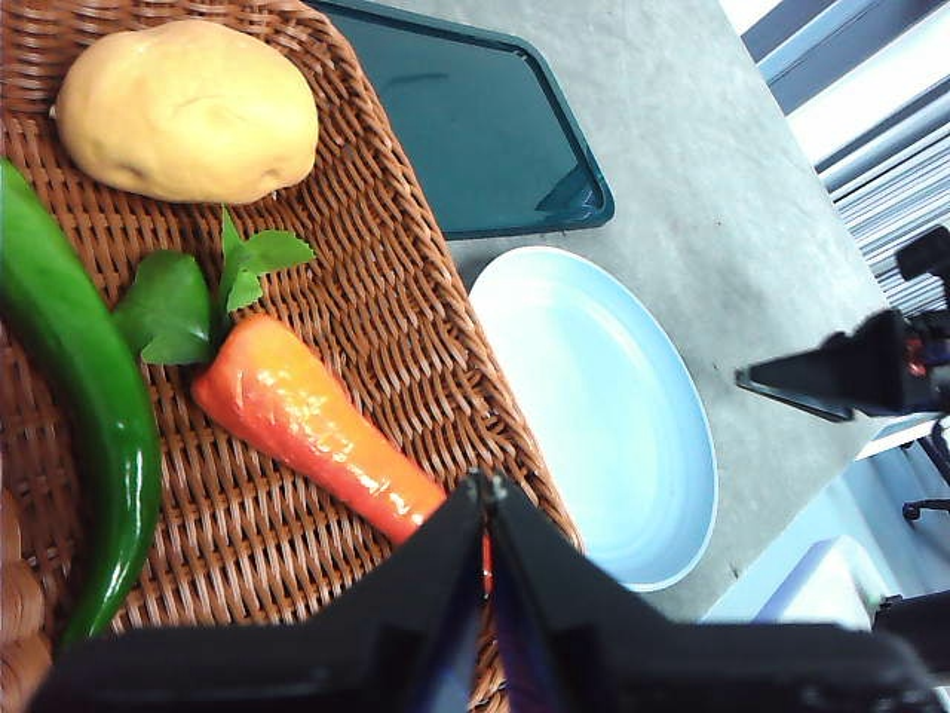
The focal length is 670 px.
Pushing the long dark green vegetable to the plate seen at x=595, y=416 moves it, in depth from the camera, farther
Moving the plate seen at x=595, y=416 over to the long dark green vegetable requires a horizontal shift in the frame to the left.
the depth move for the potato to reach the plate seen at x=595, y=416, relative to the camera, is farther
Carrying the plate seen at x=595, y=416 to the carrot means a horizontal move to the left in the frame.
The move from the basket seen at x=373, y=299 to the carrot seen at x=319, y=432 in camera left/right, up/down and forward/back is 1cm left, 5cm down and 6cm back.
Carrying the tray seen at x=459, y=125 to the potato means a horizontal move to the left in the frame.
